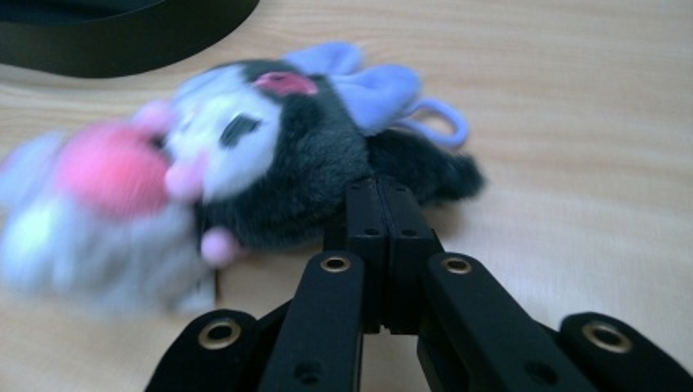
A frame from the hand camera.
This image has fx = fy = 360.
- viewer distance to the plush toy at (x=245, y=164): 10.4 centimeters
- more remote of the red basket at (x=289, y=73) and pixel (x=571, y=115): red basket not found
